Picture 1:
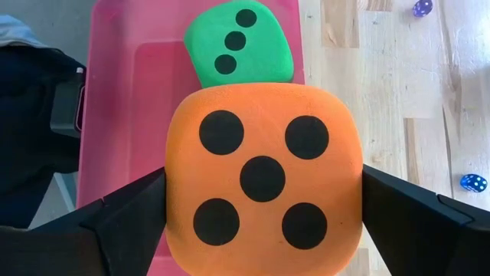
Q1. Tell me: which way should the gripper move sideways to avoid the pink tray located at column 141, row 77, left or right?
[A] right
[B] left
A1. A

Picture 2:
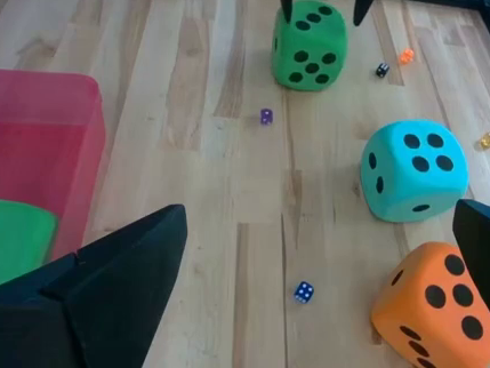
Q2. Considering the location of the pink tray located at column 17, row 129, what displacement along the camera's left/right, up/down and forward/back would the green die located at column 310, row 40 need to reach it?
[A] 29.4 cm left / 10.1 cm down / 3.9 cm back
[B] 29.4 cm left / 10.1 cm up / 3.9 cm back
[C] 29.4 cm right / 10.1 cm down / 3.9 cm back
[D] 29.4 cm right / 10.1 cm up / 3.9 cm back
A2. A

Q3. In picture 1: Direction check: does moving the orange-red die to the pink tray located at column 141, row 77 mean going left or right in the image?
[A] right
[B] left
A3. B

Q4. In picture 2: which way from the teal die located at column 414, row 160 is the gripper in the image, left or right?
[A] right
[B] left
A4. B

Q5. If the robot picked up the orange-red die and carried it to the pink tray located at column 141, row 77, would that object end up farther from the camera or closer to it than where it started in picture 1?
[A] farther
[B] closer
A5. A

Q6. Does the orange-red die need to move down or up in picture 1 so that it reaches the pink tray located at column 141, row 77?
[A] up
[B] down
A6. A

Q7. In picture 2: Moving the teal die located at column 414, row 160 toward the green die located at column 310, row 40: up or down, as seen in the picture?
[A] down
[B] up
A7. B

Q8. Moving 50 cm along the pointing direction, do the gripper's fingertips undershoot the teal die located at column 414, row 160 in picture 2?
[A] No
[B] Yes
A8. A

